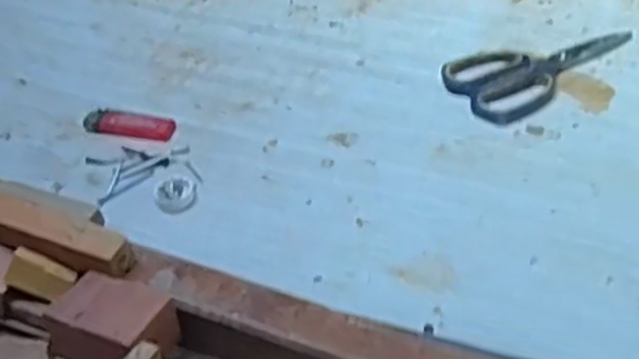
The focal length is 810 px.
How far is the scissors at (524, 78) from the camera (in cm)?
72.7
